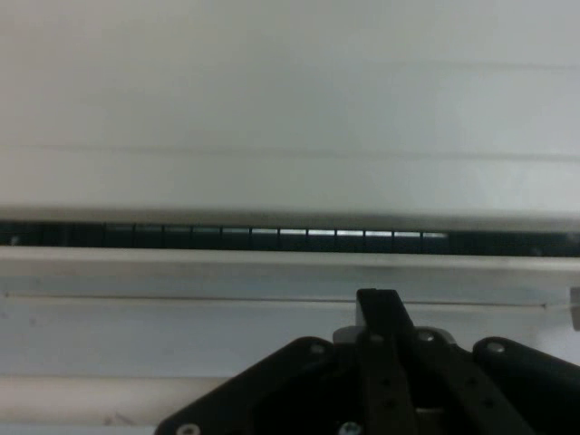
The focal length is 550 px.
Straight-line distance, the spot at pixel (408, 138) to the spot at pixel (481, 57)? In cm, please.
4.4 centimetres

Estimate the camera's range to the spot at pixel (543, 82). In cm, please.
20.3 centimetres

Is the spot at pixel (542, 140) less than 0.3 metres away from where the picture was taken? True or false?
true

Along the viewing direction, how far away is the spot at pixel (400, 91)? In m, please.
0.200 metres

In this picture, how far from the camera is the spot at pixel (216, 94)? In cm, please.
20.0 centimetres

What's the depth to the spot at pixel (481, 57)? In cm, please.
20.5 centimetres

